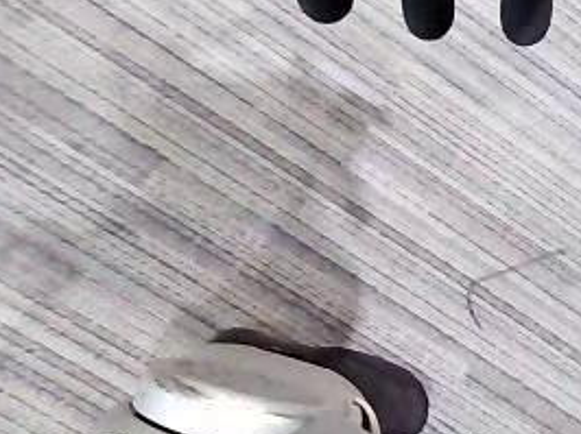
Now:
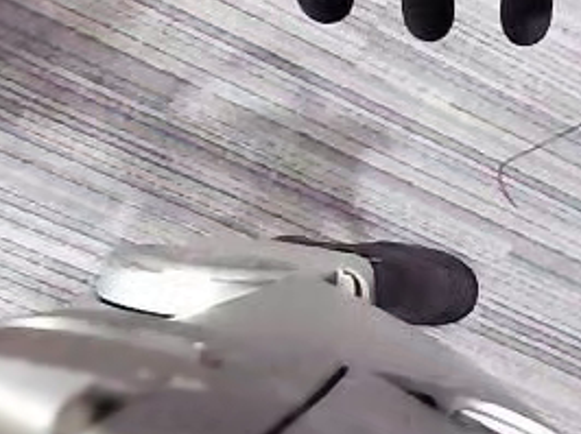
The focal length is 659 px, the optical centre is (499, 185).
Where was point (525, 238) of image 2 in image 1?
[486, 362]
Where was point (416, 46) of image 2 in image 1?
[405, 151]
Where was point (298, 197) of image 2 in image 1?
[260, 290]
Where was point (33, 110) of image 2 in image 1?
[6, 168]
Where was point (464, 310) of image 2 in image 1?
[412, 430]
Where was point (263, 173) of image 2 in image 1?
[229, 261]
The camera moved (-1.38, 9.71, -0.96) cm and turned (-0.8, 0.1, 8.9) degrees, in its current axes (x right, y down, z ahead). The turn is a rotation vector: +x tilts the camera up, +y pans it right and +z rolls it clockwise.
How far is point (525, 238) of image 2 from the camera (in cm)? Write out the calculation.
Same point in image 1: (486, 362)
Lens distortion: small
With the camera's turn undone = (486, 362) rotated by (0.8, -0.1, -8.9) degrees = (512, 352)
Disparity in y = 352 − 238 = 114 px
Pixels from centre = 352 − 185 = 167 px
Depth = (focal length × move down − pixels from centre × move ahead) ÷ disparity = (659 × 9.71 − 167 × (-0.96)) ÷ 114 = (6398.89 − (-160.32)) ÷ 114 = 6559.21 ÷ 114 = 57.5 cm
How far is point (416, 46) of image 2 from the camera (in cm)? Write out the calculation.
Same point in image 1: (405, 151)
Lens distortion: small
With the camera's turn undone = (405, 151) rotated by (0.8, -0.1, -8.9) degrees = (399, 157)
Disparity in y = 157 − 46 = 111 px
Pixels from centre = 157 − 185 = -28 px
Depth = (focal length × move down − pixels from centre × move ahead) ÷ disparity = (659 × 9.71 − (-28) × (-0.96)) ÷ 111 = (6398.89 − 26.88) ÷ 111 = 6372.01 ÷ 111 = 57.4 cm
